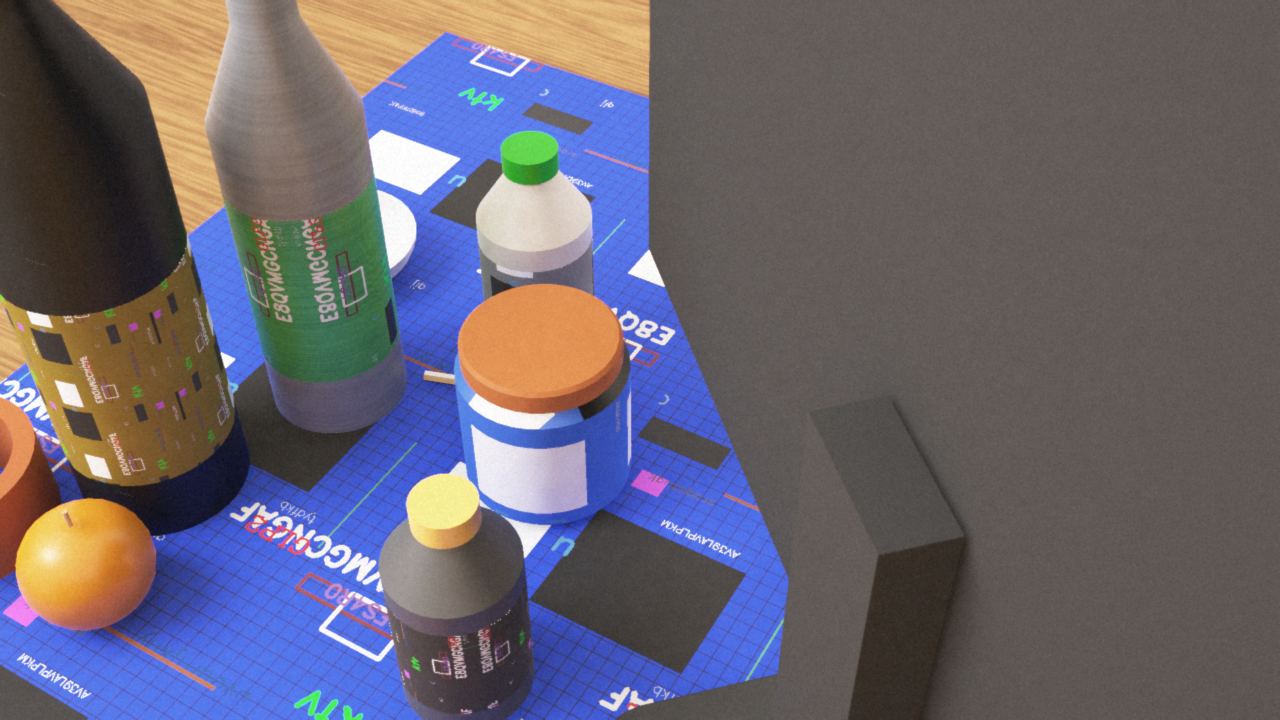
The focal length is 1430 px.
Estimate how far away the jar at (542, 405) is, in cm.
73.3
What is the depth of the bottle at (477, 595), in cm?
61.0
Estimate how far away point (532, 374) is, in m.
0.688
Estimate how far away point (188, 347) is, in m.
0.683
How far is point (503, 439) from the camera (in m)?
0.700
